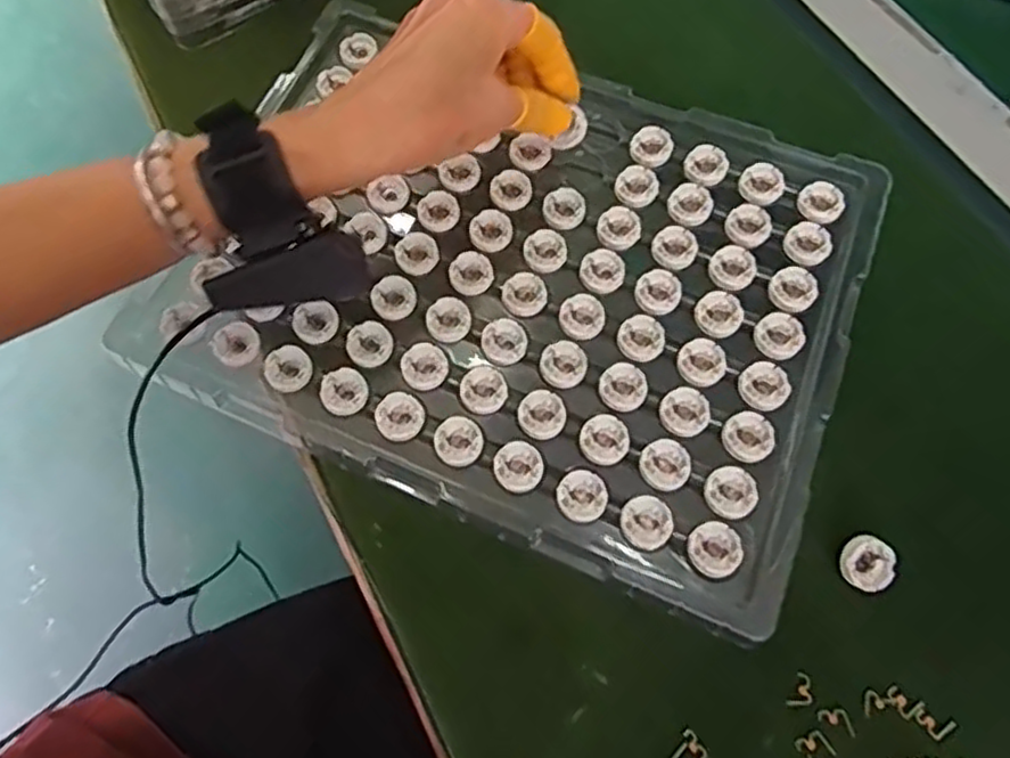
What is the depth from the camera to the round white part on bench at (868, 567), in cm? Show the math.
Edges: (868, 533), (868, 594)
Actual size across the line of sight ≈ 2.7 cm
Apparent size = 594 − 533 = 61 px
Focal length ≈ 770 px
Distance from the camera = focal length × actual size ÷ apparent size = 770 × 2.7 ÷ 61 = 34.1 cm
